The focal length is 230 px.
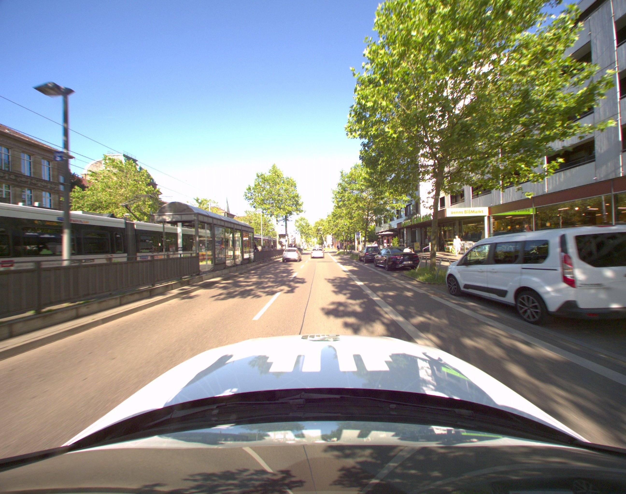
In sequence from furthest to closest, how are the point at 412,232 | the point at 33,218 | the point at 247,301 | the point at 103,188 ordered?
the point at 412,232 > the point at 103,188 > the point at 33,218 > the point at 247,301

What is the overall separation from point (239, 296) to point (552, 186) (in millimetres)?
21067

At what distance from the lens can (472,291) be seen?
20.8 ft

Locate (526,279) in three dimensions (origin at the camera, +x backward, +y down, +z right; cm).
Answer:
(-461, 66, 411)

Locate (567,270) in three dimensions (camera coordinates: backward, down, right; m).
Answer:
(-3.97, 0.41, 4.23)

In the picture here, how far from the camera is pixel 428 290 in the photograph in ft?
26.4

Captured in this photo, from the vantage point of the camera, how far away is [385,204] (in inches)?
977

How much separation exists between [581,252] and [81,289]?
375 inches

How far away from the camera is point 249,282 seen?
1021cm

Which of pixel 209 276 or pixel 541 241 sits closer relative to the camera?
pixel 541 241

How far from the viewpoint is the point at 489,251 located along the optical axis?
5.73m

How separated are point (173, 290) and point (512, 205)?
2116cm

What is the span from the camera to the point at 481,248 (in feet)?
20.1

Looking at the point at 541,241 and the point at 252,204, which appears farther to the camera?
the point at 252,204

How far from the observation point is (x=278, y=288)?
863cm

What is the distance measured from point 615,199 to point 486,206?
9.53 metres

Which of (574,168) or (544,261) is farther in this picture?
(574,168)

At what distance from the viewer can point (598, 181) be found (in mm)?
11510

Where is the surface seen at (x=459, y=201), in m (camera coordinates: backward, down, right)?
(-26.51, -4.92, 16.06)

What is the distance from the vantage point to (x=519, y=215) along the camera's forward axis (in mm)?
19420

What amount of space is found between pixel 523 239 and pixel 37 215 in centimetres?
1686

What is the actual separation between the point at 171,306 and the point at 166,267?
2021 millimetres

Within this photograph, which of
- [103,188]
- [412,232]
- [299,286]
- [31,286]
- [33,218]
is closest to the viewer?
[31,286]
